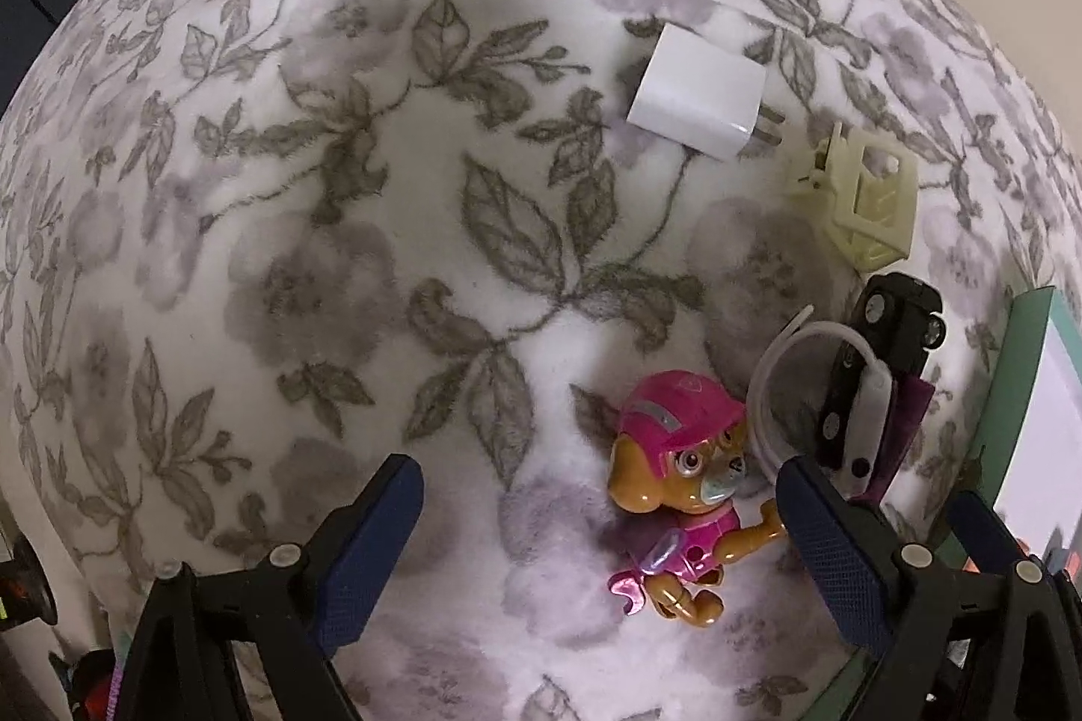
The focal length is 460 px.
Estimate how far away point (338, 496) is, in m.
0.127
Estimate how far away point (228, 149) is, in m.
0.133
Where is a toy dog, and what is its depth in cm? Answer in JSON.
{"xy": [679, 468], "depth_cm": 11.6}
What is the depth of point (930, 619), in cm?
4.8
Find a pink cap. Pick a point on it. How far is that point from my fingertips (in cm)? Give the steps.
Where the fingertips would meet: at (595, 452), depth ≈ 13.1 cm
Pink cap: at (674, 411), depth ≈ 11.6 cm
Ahead = object depth − fingertip depth = 11.6 − 13.1 = -1.5 cm
Right of the fingertips ≈ 2.0 cm
Down from the fingertips ≈ -1.5 cm
Straight-line distance = √(ahead² + right² + down²) = √((-1.5)² + 2.0² + (-1.5)²) = 2.9 cm
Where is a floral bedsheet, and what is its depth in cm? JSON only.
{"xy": [334, 202], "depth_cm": 13.9}
